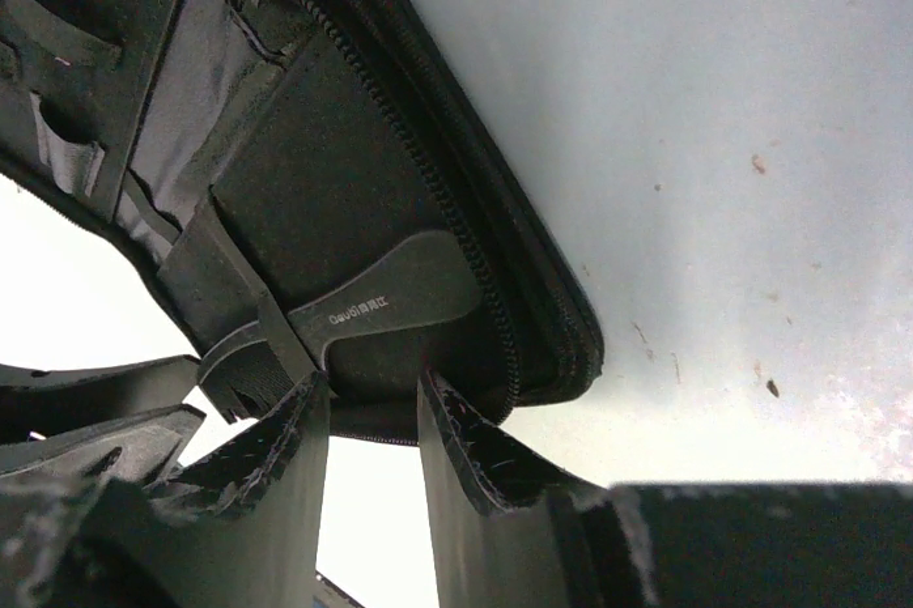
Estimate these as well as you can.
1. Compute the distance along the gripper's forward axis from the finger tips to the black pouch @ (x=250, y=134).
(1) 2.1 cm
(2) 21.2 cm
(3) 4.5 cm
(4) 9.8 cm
3
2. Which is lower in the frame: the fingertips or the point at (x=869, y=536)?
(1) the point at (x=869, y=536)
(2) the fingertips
1
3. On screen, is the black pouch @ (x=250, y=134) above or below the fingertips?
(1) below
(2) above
2
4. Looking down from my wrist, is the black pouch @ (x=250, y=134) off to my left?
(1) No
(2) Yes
2
